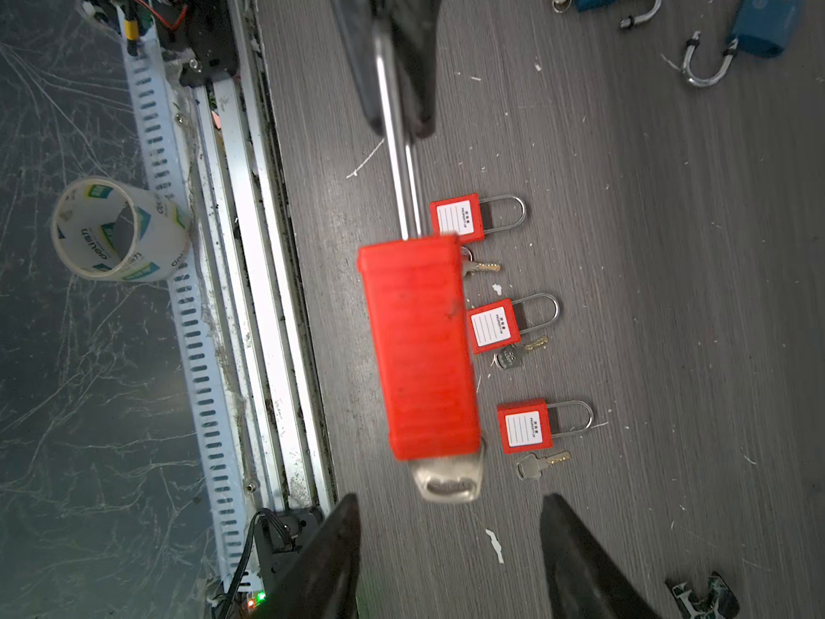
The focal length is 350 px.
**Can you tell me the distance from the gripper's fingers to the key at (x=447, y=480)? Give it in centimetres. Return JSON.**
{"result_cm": 1.9}

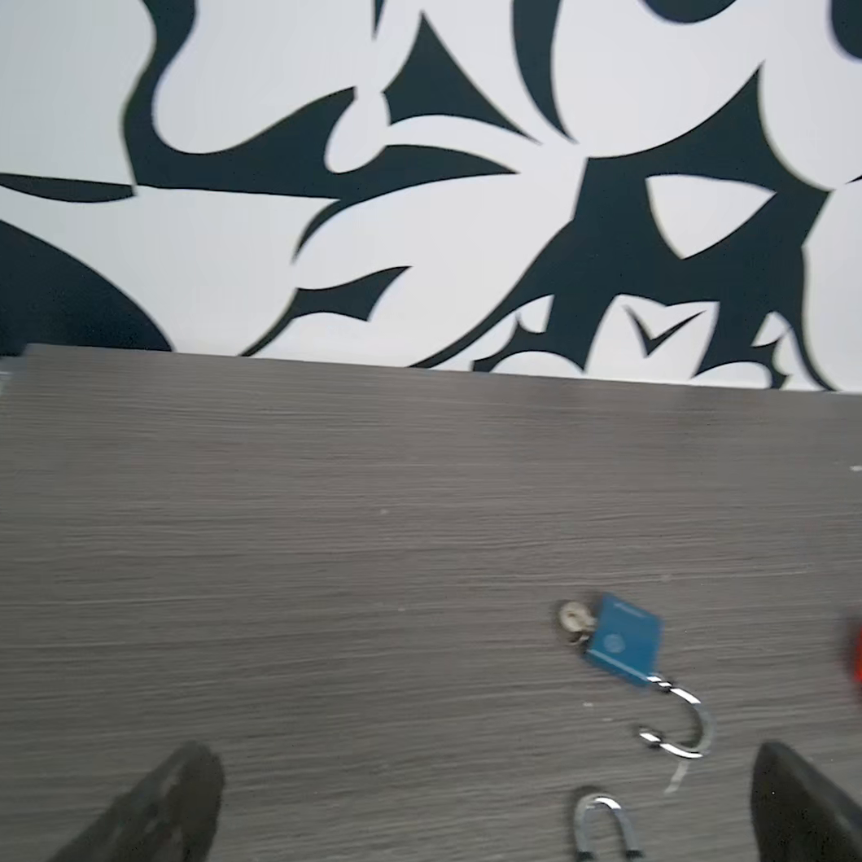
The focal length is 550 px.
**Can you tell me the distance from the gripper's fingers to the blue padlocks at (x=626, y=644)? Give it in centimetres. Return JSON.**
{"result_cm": 25.7}

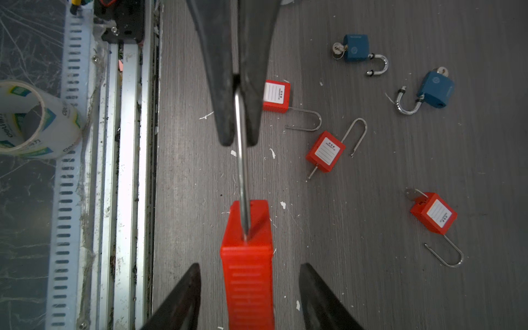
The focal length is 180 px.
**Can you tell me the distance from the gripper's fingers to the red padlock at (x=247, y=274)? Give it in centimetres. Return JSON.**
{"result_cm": 2.7}

